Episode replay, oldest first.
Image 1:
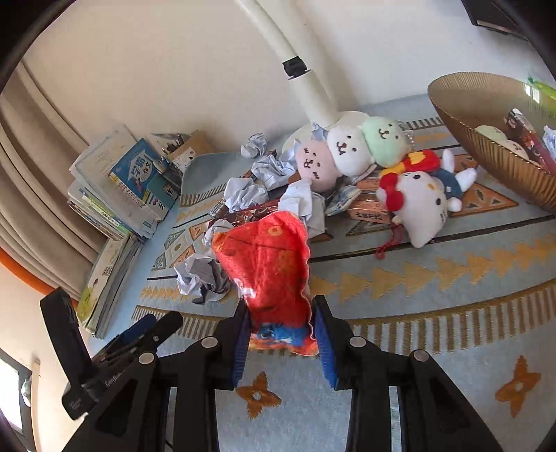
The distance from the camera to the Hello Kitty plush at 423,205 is 13 cm.
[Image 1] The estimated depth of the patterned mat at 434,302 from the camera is 12 cm.
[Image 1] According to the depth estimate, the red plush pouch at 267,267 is 11 cm from the camera.
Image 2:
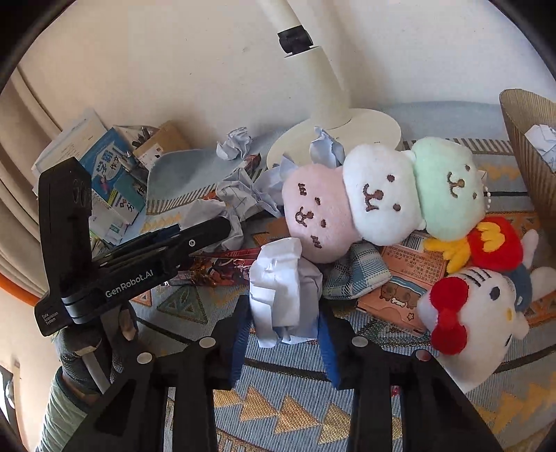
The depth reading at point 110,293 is 9 cm.
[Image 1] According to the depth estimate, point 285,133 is 41 cm from the camera.
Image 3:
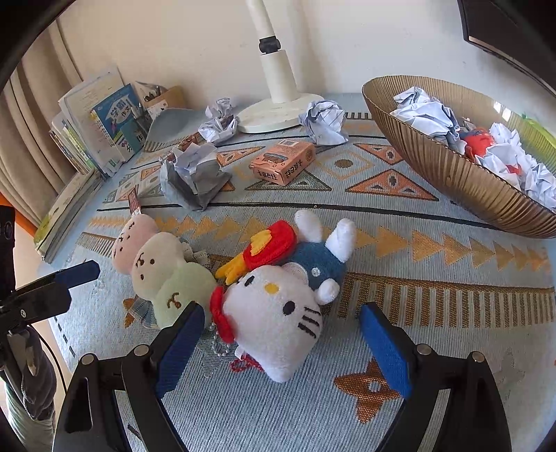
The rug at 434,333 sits 9 cm from the camera.
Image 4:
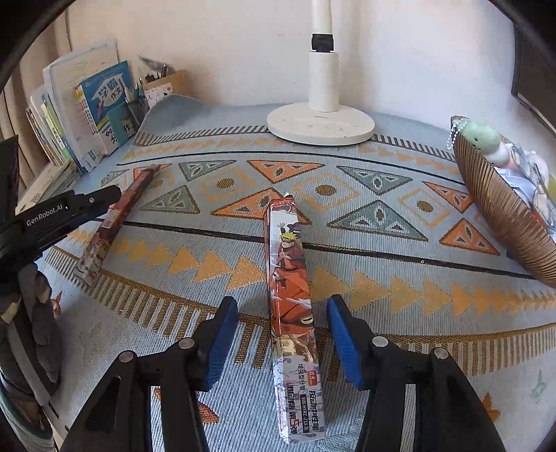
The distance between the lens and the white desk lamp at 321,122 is 25 cm.
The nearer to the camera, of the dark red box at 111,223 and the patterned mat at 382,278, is the patterned mat.
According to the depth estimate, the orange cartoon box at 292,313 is 10 cm from the camera.
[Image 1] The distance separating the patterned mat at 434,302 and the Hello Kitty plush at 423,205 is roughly 7 cm.
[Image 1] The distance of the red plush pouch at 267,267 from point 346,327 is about 5 cm.
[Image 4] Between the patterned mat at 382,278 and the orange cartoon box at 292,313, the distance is 7 cm.
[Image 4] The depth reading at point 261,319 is 12 cm.
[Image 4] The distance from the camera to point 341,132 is 23 cm.
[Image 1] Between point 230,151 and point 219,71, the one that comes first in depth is point 219,71.
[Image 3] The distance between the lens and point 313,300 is 10 cm.
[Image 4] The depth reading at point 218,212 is 18 cm.
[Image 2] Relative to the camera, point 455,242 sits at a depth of 8 cm.
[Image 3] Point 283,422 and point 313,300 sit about 7 cm from each other.
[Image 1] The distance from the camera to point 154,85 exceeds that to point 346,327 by 24 cm.
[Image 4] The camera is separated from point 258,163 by 22 cm.
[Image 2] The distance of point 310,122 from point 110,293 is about 28 cm.
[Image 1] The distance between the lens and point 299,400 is 13 cm.
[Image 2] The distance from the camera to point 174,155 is 31 cm.
